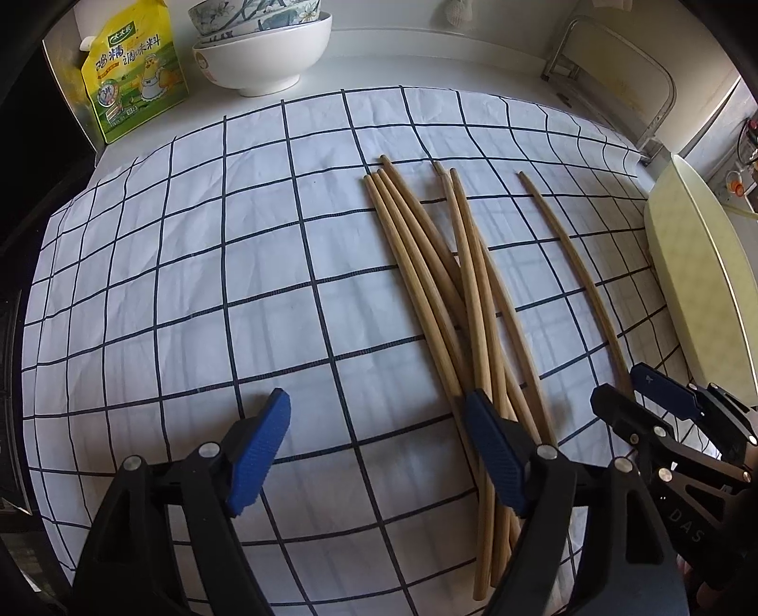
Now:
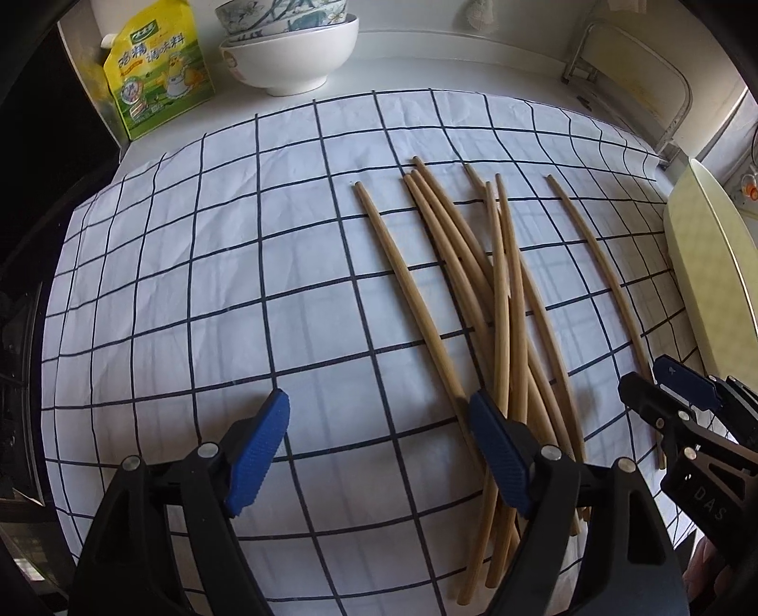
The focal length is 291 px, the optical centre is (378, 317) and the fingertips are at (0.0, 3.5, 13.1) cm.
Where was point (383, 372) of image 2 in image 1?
[343, 379]
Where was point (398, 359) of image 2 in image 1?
[358, 366]
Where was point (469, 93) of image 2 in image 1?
[441, 90]
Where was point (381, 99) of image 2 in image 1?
[349, 98]
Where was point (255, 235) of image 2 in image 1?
[218, 240]
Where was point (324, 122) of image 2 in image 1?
[292, 122]
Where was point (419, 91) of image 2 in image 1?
[390, 88]
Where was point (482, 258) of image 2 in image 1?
[447, 259]
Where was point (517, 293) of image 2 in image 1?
[484, 294]
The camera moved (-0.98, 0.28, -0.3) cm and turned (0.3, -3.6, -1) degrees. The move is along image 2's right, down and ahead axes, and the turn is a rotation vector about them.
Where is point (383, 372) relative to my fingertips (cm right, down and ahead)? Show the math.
Same point in image 1: (343, 379)
Lens distortion: small
Corrected for the turn = (343, 379) rotated by (-0.3, 3.6, 1) degrees = (360, 380)
Disparity in x = 360 - 383 = -23 px
Pixels from centre = 360 - 378 = -18 px
Depth = (focal length * move right - pixels from centre * move ahead) / disparity = (291 * (-0.98) - (-18) * (-0.3)) / (-23) = (-285.18 - 5.4) / (-23) = -290.58 / (-23) = 12.6 cm
Right of the camera = (x - centre x) * depth / focal length = (383 - 378) * 12.6 / 291 = 0.2 cm
Down from the camera = (y - centre y) * depth / focal length = (372 - 317) * 12.6 / 291 = 2.4 cm
From the fingertips = (right, down, depth) - fingertips = (0.2, 2.4, 12.6) - (0.0, 3.5, 13.1) = (0.2, -1.1, -0.5) cm
Between the fingers? maybe
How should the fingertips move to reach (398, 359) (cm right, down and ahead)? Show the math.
Same point in image 1: (358, 366)
Lens distortion: small
Corrected for the turn = (358, 366) rotated by (-0.3, 3.6, 1) degrees = (375, 367)
Disparity in x = 375 - 398 = -23 px
Pixels from centre = 375 - 378 = -3 px
Depth = (focal length * move right - pixels from centre * move ahead) / disparity = (291 * (-0.98) - (-3) * (-0.3)) / (-23) = (-285.18 - 0.9) / (-23) = -286.08 / (-23) = 12.4 cm
Right of the camera = (x - centre x) * depth / focal length = (398 - 378) * 12.4 / 291 = 0.9 cm
Down from the camera = (y - centre y) * depth / focal length = (359 - 317) * 12.4 / 291 = 1.8 cm
From the fingertips = (right, down, depth) - fingertips = (0.9, 1.8, 12.4) - (0.0, 3.5, 13.1) = (0.9, -1.7, -0.7) cm
Between the fingers? maybe
